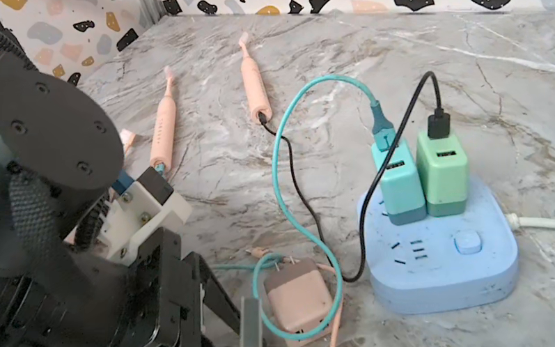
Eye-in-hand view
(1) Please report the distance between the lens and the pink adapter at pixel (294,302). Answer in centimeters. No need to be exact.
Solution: 33cm
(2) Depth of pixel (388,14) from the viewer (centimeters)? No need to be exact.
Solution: 66cm
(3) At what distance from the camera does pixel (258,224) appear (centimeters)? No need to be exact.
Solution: 43cm
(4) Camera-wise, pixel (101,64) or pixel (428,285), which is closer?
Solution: pixel (428,285)
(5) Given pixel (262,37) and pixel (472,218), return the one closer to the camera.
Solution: pixel (472,218)
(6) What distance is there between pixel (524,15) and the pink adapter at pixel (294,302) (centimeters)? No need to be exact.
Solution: 45cm
